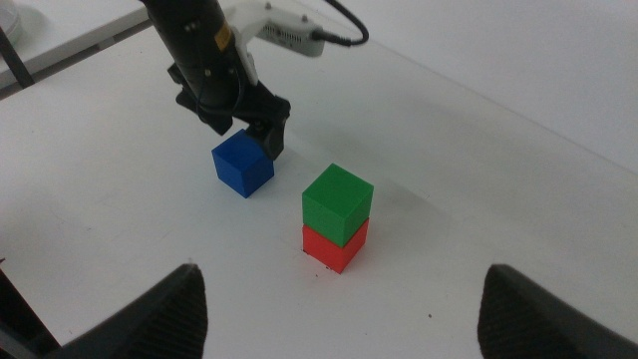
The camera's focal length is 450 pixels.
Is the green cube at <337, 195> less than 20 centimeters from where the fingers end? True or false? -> False
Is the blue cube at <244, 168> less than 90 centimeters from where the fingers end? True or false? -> True
